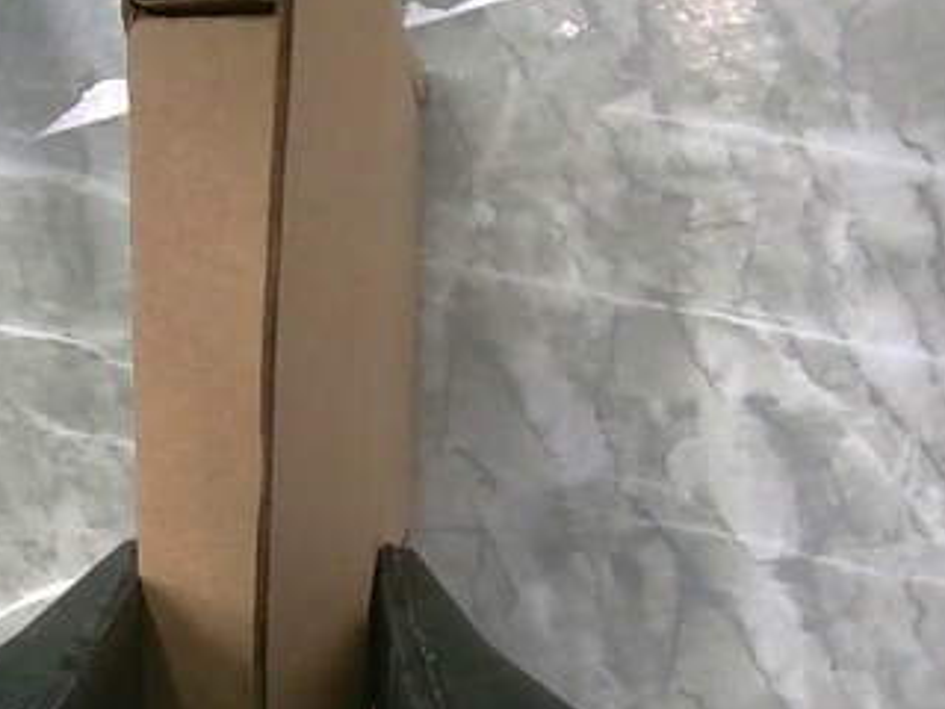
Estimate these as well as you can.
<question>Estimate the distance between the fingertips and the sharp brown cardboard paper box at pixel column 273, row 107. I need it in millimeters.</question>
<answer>62 mm</answer>
